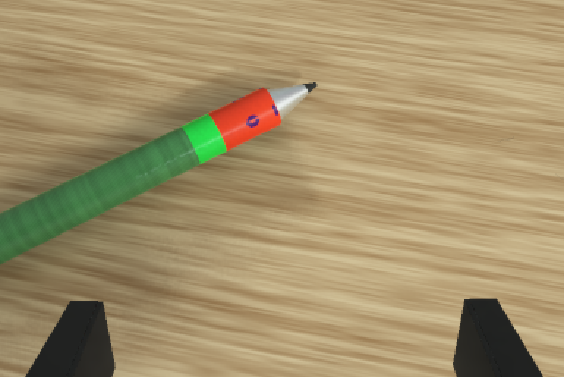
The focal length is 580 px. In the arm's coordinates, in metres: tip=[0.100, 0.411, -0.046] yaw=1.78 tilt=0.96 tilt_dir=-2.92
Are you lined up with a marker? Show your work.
Marker: pixel (60, 209)
Where the gripper would land if it went straight down: (286, 367)
Offset right in the image ≈ -0.058 m
Offset up in the image ≈ 0.038 m
Image right, in the arm's axes = (cos(yaw), sin(yaw)) = (cos(1.78), sin(1.78)) = (-0.208, 0.978)
Image up, in the arm's axes = (-sin(yaw), cos(yaw)) = (-0.978, -0.208)
Move = offset right * image right + offset up * image up = -0.058 * (-0.208, 0.978) + 0.038 * (-0.978, -0.208) = (-0.025, -0.065) m
Target = tip + move = (0.100, 0.411) + (-0.025, -0.065) = (0.075, 0.346) m
Distance to move = sqrt((-0.025)^2 + (-0.065)^2) = 0.070 m
Lined up (within 0.02 m)? 0.070 >= 0.02, so no
